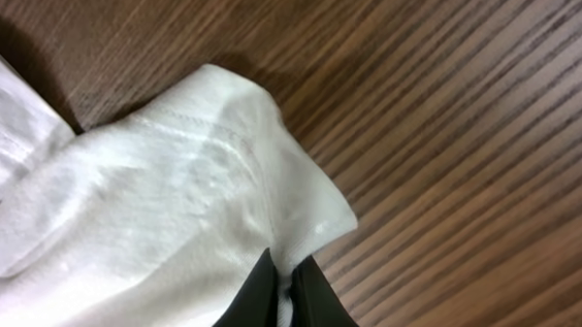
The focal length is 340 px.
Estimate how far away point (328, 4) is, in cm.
10.5
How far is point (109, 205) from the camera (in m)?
0.13
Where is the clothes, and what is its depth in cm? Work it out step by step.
Location: (166, 183)
Edges: (9, 195), (342, 195)
Apparent span = 342 - 9 = 333 px
Actual span ≈ 12.7 cm
Distance from the camera = focal length · actual span / apparent span = 340 · 12.7 / 333 = 13.0 cm
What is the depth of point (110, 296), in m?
0.14
